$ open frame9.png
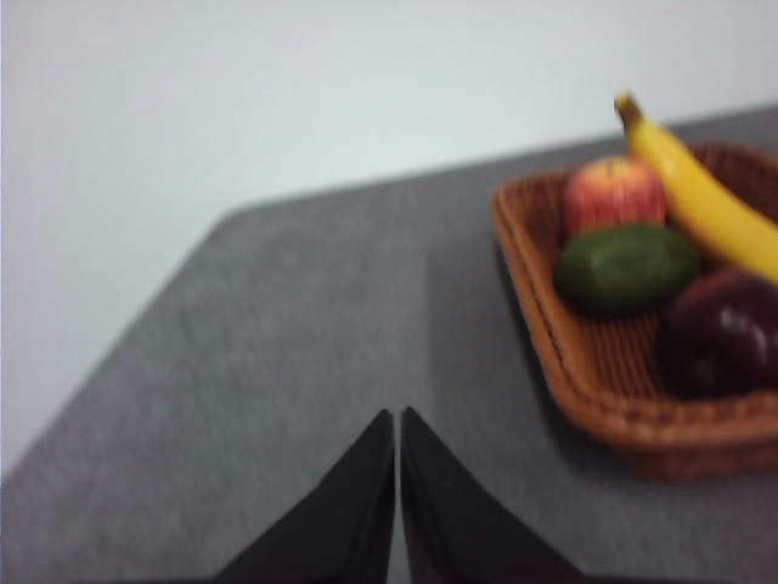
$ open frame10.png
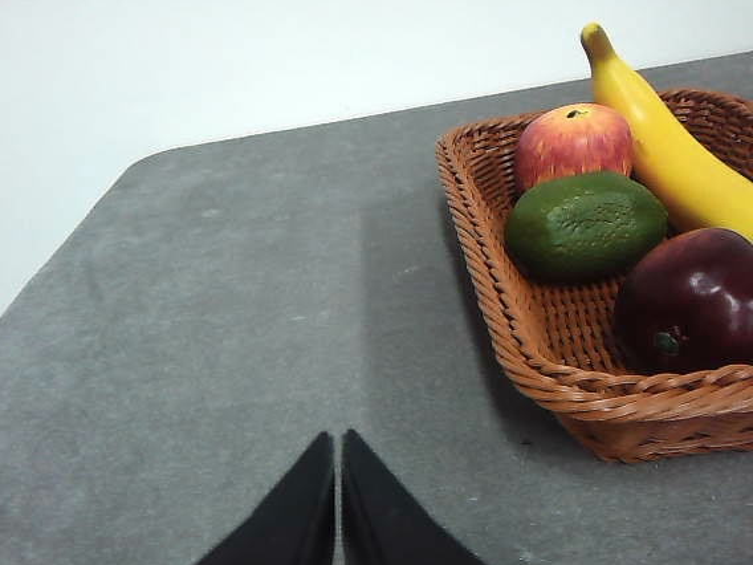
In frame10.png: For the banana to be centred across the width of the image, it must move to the left.
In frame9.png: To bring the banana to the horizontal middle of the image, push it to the left.
